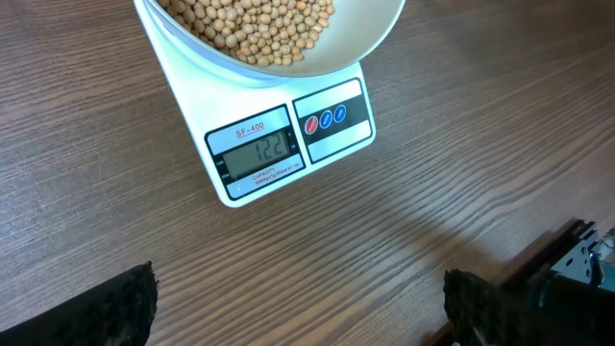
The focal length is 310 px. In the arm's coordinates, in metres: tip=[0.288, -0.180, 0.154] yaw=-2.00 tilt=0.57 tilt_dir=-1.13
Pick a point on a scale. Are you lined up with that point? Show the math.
Scale: pixel (276, 126)
Spot straight below the gripper: (226, 209)
Offset right in the picture ~ 0.035 m
Offset up in the picture ~ 0.066 m
Picture right, in the arm's axes = (cos(yaw), sin(yaw)) = (cos(-2.00), sin(-2.00)) = (-0.416, -0.909)
Picture up, in the arm's axes = (-sin(yaw), cos(yaw)) = (0.909, -0.416)
Move = offset right * picture right + offset up * picture up = 0.035 * (-0.416, -0.909) + 0.066 * (0.909, -0.416) = (0.045, -0.059) m
New position = tip + move = (0.288, -0.180) + (0.045, -0.059) = (0.333, -0.239) m
Length of the move = sqrt(0.045**2 + (-0.059)**2) = 0.074 m
Lined up (within 0.02 m)? 0.074 >= 0.02, so no
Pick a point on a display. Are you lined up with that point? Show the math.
Display: pixel (251, 158)
Spot straight below the gripper: (226, 209)
Offset right in the picture ~ 0.016 m
Offset up in the picture ~ 0.042 m
Picture right, in the arm's axes = (cos(yaw), sin(yaw)) = (cos(-2.00), sin(-2.00)) = (-0.416, -0.909)
Picture up, in the arm's axes = (-sin(yaw), cos(yaw)) = (0.909, -0.416)
Move = offset right * picture right + offset up * picture up = 0.016 * (-0.416, -0.909) + 0.042 * (0.909, -0.416) = (0.032, -0.032) m
New position = tip + move = (0.288, -0.180) + (0.032, -0.032) = (0.320, -0.212) m
Length of the move = sqrt(0.032**2 + (-0.032)**2) = 0.045 m
Lined up (within 0.02 m)? 0.045 >= 0.02, so no
